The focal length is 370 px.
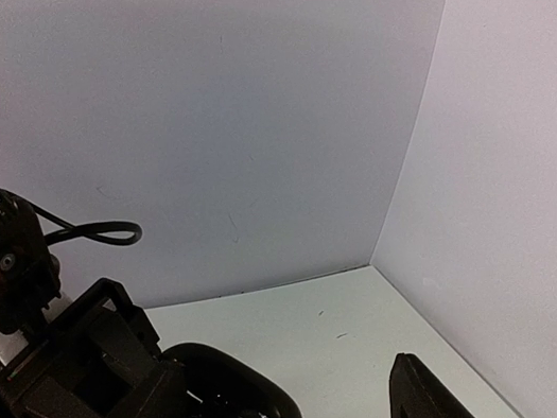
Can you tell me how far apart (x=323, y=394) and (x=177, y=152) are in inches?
16.48

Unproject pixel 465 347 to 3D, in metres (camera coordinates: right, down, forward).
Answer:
(0.359, 0.271, 0.609)

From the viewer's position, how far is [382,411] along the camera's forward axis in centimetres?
48.4

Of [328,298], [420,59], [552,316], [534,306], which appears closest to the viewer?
[552,316]

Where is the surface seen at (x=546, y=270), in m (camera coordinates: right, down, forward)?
(0.415, 0.099, 0.456)

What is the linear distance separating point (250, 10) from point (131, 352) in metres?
0.444

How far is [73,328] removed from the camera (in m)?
0.151

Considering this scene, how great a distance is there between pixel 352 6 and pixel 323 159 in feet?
0.867

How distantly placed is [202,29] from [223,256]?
1.245 ft

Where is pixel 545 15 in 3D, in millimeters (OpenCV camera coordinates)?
(406, -291, 394)

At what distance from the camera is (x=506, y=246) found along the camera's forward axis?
0.523 m

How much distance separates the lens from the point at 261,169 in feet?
1.910

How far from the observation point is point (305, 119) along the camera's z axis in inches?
22.42

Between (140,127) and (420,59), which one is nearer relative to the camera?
(140,127)

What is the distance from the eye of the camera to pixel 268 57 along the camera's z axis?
19.25 inches

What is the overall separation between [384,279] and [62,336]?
2.387 feet

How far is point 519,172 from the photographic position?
491mm

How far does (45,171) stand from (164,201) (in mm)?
186

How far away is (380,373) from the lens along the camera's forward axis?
54.9cm

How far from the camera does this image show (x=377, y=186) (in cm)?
72.6

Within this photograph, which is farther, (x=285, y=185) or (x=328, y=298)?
(x=328, y=298)

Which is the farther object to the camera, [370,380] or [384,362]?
[384,362]

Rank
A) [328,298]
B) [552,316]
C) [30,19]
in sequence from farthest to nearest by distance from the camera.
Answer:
[328,298] > [552,316] > [30,19]
